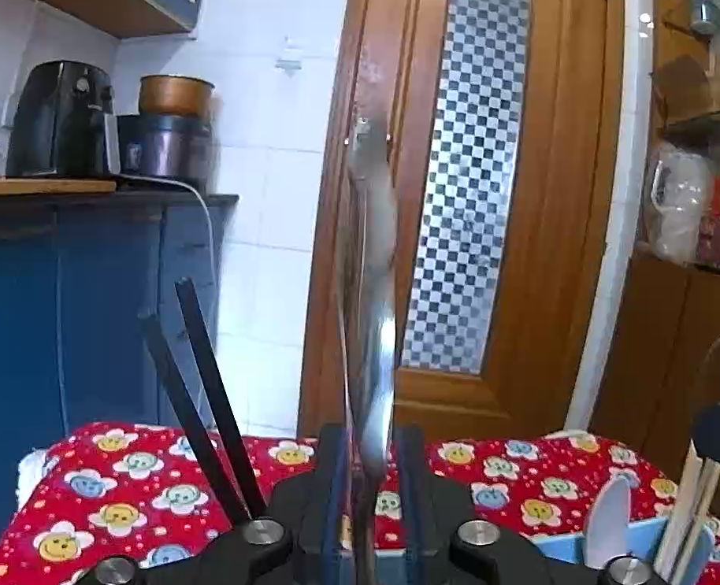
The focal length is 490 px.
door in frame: Yes
